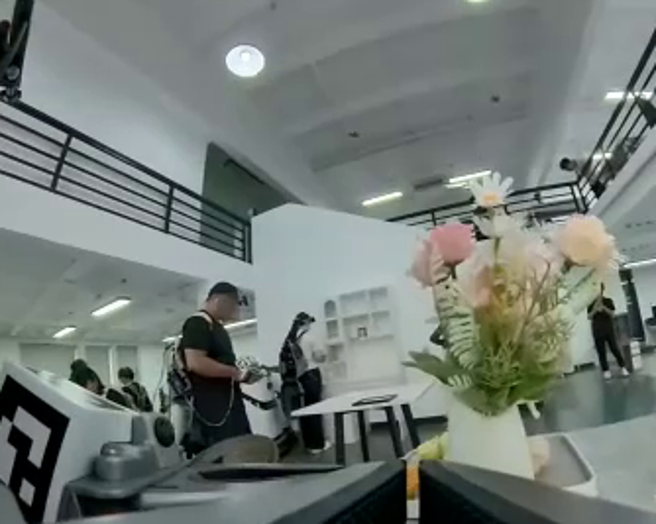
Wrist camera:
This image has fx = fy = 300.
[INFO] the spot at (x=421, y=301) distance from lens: 3.41 metres.
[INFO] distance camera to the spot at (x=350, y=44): 4.48 metres.
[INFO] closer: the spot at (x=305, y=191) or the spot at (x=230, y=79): The spot at (x=230, y=79).
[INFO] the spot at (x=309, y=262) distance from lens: 4.40 metres.
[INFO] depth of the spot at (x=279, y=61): 4.74 metres.
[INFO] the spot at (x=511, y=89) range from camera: 4.73 metres.
